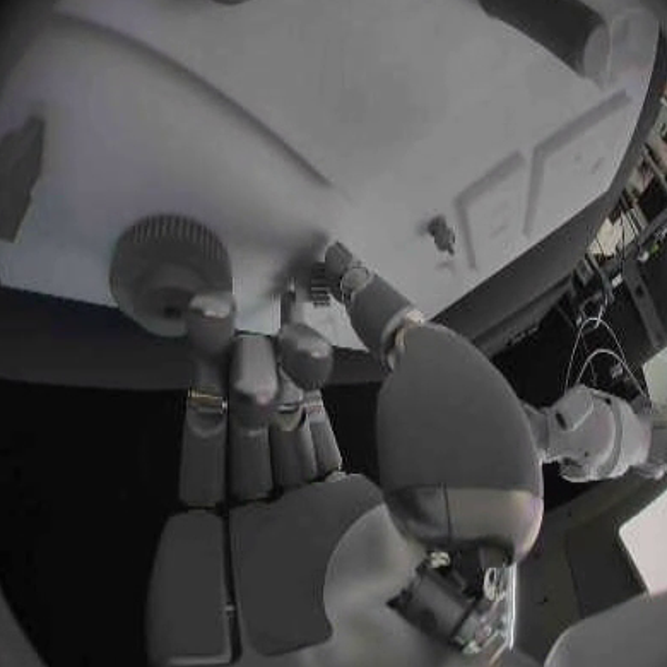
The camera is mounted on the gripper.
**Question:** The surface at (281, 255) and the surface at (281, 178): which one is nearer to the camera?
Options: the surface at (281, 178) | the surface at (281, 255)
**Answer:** the surface at (281, 178)

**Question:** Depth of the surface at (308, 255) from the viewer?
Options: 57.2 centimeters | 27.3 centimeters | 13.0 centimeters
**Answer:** 13.0 centimeters

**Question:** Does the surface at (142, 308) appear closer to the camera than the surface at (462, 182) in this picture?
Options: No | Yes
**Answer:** Yes

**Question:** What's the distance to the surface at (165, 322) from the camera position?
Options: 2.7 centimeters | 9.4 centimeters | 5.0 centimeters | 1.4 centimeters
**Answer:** 9.4 centimeters

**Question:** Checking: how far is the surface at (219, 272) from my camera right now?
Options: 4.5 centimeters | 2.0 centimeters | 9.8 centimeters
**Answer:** 9.8 centimeters

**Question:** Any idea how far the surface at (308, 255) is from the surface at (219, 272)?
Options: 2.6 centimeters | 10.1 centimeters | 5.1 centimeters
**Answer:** 5.1 centimeters

